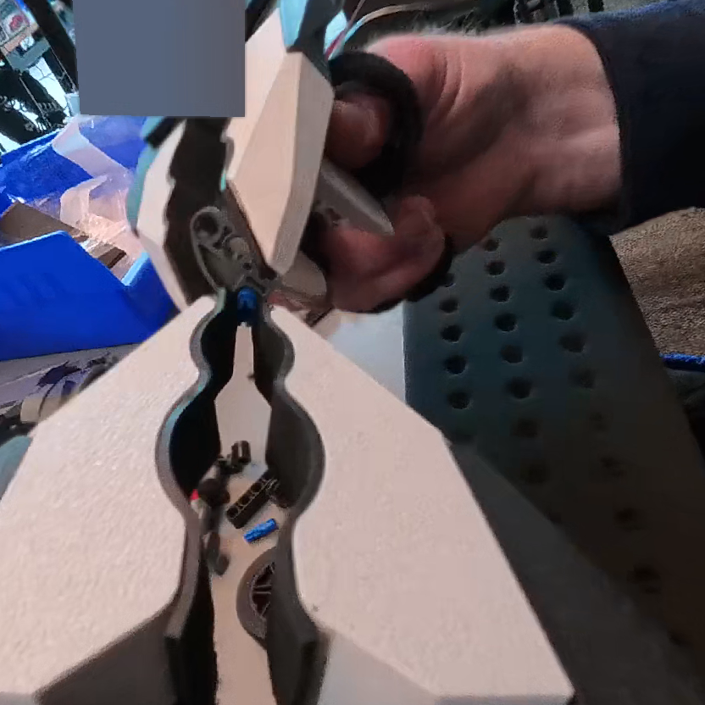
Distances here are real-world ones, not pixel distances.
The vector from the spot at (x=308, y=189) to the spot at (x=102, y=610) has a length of 4.3 in.
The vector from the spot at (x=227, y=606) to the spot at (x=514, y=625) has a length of 9.1 in.
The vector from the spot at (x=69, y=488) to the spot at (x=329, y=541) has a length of 1.3 in.
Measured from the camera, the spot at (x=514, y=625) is 2.8 in away.
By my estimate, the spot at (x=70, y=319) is 18.2 in from the camera.
